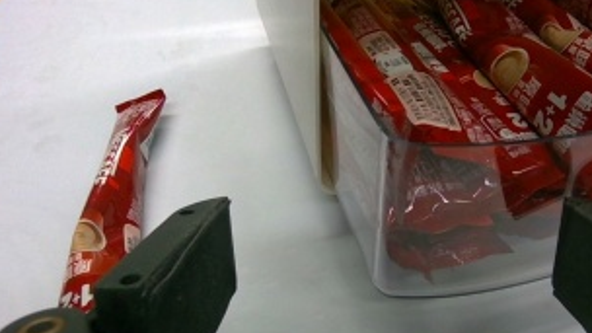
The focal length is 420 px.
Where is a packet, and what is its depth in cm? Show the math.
Location: (106, 232)
Endpoints: (90, 191), (141, 208)
Span in the image = √((141 − 90)² + (208 − 191)²) = 54 px
True span ≈ 1.9 cm
Distance = focal length × true span / span in the image = 420 × 1.9 / 54 = 14.8 cm
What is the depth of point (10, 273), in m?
0.15
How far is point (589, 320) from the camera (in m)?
0.08
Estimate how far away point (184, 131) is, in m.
0.21
